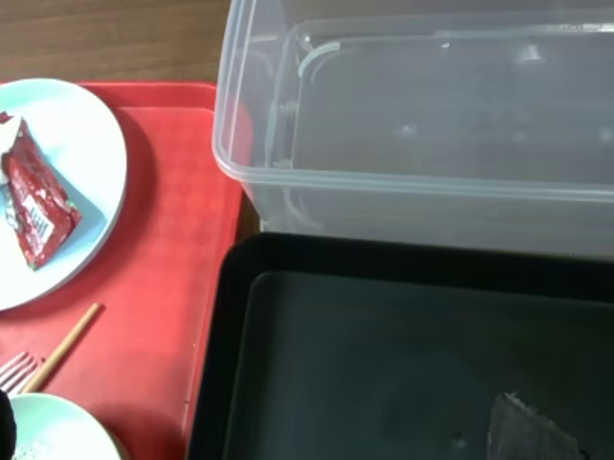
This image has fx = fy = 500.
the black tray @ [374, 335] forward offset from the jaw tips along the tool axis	16.4cm
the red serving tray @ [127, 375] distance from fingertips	22.7cm
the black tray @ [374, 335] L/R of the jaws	Right
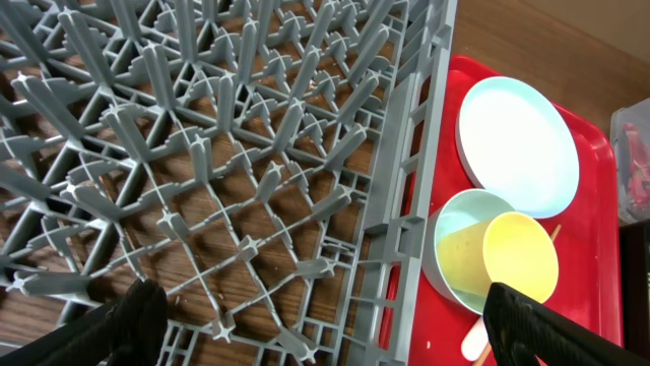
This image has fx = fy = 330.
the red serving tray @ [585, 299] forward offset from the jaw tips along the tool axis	22.0cm
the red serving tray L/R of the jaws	Right
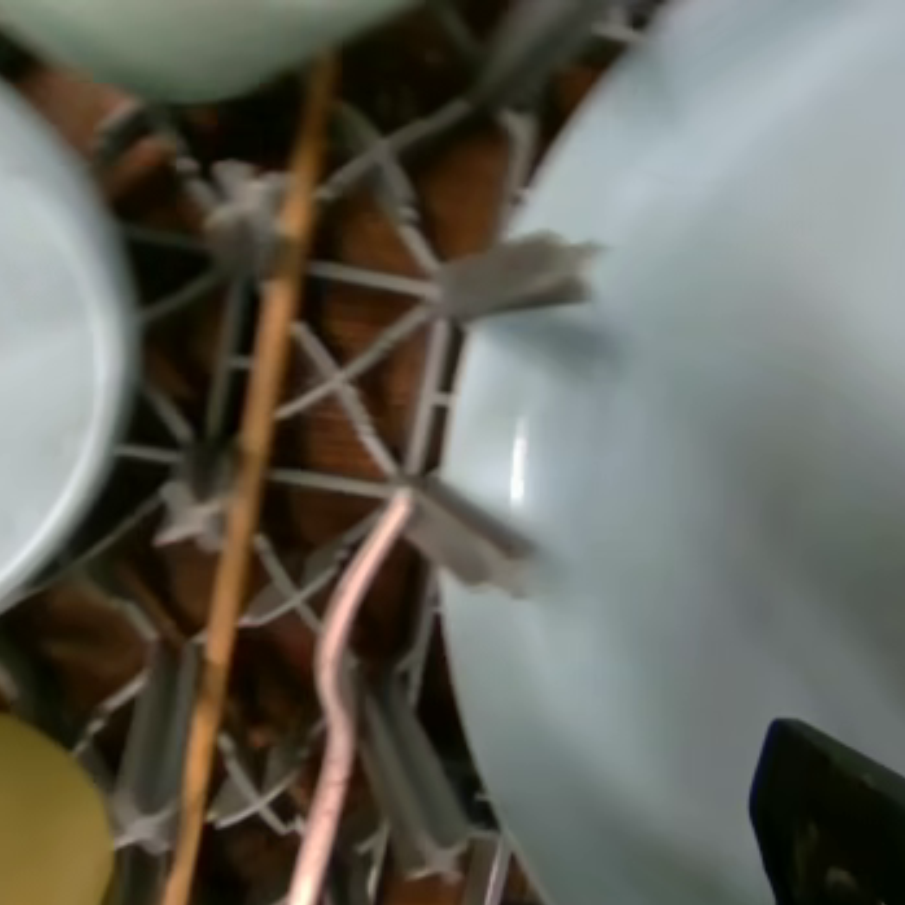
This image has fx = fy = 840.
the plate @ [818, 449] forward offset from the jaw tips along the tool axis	6.3cm
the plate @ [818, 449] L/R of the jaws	Right
